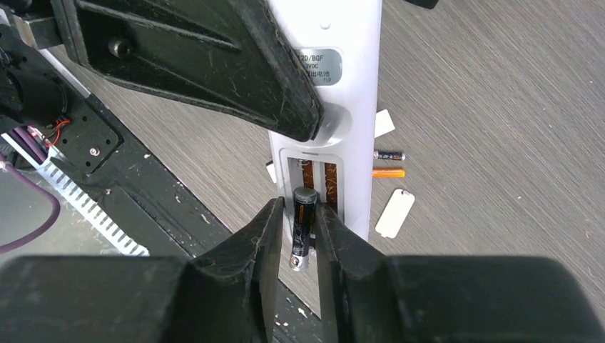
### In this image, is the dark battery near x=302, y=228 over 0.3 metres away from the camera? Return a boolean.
False

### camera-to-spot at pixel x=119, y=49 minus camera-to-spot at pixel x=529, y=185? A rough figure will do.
-0.27 metres.

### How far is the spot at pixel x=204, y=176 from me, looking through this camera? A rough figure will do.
0.39 metres.

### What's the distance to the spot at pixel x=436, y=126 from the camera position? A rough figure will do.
0.37 metres.

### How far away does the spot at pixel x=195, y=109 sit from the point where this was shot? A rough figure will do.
0.38 metres.

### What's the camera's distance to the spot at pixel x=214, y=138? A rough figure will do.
0.38 metres.

